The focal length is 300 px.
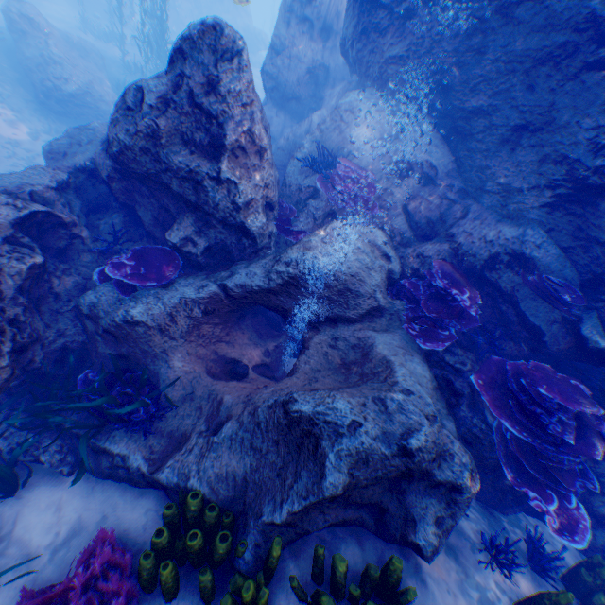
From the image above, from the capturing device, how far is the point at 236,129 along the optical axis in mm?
4520

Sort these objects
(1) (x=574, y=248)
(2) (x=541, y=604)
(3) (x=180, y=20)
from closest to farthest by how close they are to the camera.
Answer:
(2) (x=541, y=604)
(1) (x=574, y=248)
(3) (x=180, y=20)

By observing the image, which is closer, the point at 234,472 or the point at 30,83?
the point at 234,472

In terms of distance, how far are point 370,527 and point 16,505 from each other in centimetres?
481

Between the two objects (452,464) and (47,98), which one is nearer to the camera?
(452,464)

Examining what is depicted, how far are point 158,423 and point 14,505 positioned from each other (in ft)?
6.85

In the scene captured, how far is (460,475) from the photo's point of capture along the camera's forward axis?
3590 millimetres

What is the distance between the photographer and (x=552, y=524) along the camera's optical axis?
381 cm

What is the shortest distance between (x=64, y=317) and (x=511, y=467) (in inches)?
280

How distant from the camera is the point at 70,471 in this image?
4.36m

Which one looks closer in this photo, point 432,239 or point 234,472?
point 234,472

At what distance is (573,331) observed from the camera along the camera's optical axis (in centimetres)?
481

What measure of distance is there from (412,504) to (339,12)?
1363 cm

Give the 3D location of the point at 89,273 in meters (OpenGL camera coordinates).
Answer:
(-3.82, 0.52, -5.41)

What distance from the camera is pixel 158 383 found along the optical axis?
192 inches

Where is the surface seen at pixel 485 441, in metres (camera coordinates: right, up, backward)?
(2.74, -2.09, -4.53)

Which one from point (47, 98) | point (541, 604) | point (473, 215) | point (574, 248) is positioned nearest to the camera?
point (541, 604)

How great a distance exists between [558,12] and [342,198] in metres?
4.05

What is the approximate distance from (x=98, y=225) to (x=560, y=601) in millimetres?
8769

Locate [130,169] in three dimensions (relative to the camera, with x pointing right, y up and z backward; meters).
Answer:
(-2.69, 2.09, -4.75)

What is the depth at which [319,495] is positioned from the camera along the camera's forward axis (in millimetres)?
3090

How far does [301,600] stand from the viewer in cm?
313

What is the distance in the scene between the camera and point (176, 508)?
337 cm
